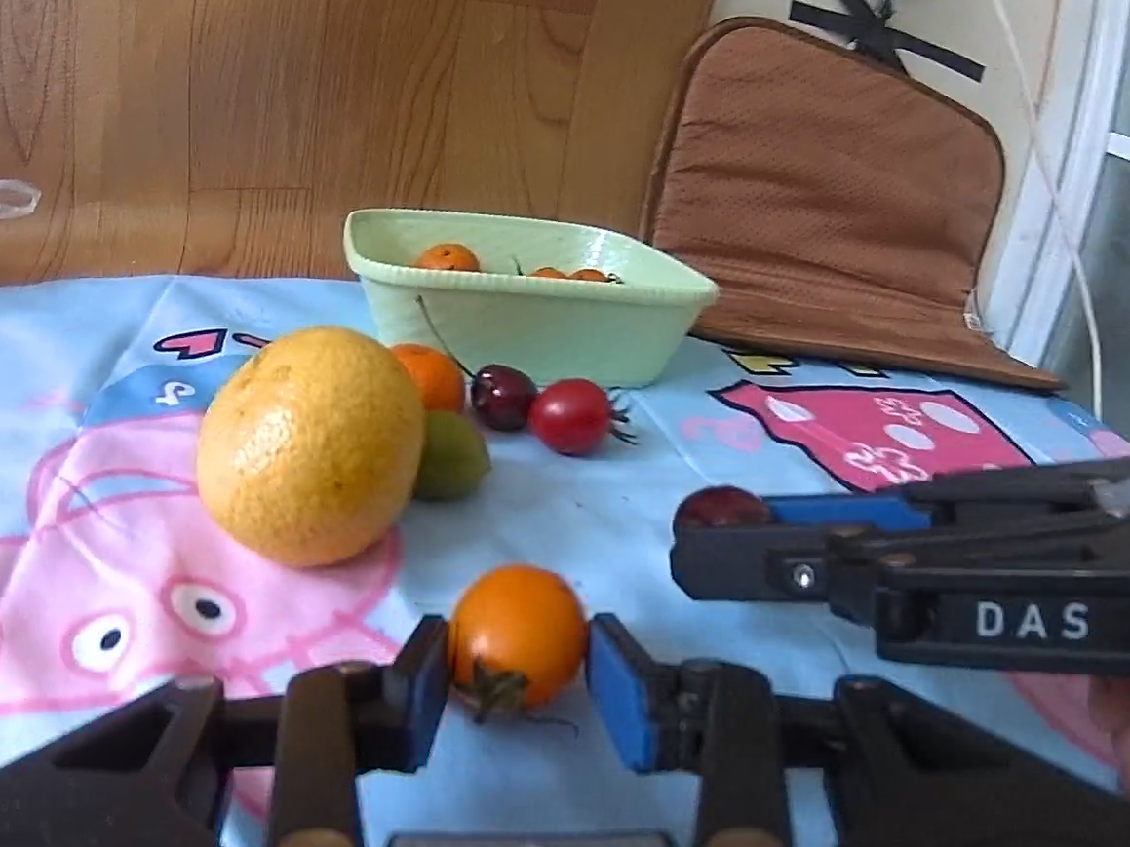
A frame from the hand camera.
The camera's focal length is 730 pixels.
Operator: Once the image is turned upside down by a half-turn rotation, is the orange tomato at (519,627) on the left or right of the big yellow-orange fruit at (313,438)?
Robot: Left.
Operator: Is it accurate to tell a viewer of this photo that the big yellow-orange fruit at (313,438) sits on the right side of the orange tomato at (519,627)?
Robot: No.
